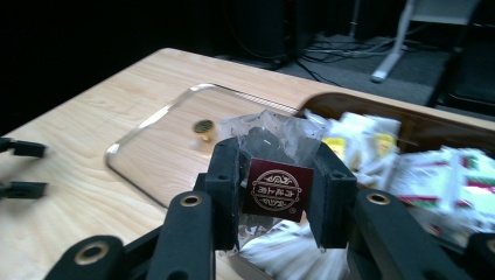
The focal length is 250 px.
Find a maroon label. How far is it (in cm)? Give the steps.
Position in the image: (279, 181)
Endpoints: (248, 185), (307, 195)
Apparent span = √((307 - 248)² + (195 - 185)²) = 60 px
Actual span ≈ 2.1 cm
Distance = focal length · actual span / apparent span = 250 · 2.1 / 60 = 8.8 cm
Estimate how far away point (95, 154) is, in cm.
40.9
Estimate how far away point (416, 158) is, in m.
0.30
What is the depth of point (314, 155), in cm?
9.0
